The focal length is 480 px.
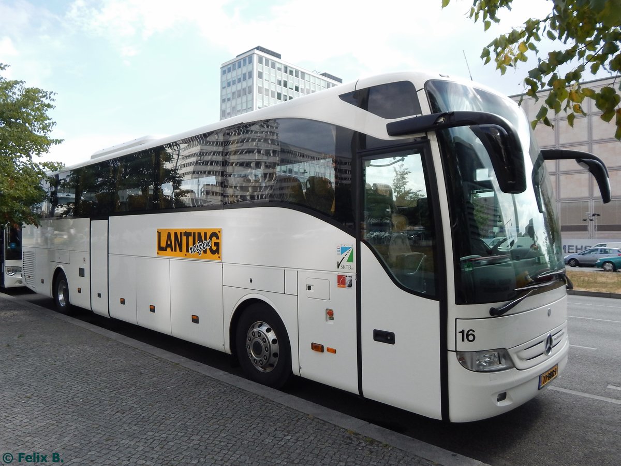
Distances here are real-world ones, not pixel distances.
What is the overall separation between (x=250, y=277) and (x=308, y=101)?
7.17 feet

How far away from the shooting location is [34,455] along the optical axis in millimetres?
3891

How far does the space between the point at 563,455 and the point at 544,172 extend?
2.70 m

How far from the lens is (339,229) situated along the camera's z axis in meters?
4.82

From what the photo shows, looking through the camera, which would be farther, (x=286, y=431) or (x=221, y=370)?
(x=221, y=370)

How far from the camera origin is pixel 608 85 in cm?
400

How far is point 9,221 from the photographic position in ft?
35.8

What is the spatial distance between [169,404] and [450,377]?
2856 mm

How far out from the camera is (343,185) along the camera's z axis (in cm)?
484

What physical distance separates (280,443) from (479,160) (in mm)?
2954

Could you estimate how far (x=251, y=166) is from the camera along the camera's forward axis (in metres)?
6.00

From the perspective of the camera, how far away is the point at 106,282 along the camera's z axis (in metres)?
9.06

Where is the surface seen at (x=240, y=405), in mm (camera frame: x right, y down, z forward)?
(-717, 1763, 4957)

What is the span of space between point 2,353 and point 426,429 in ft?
19.9

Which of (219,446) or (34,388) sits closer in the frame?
(219,446)

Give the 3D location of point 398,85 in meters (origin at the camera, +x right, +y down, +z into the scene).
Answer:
(0.80, -1.34, 4.42)

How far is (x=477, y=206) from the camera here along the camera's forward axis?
4070 mm

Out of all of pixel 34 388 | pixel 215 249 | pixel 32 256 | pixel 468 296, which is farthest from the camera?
pixel 32 256

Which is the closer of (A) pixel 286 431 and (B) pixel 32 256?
(A) pixel 286 431

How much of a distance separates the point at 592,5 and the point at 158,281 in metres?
6.61

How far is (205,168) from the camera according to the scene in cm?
677

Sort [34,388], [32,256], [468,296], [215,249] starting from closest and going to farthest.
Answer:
[468,296] → [34,388] → [215,249] → [32,256]

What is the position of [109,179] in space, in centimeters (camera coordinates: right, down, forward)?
(-381, -101, 920)
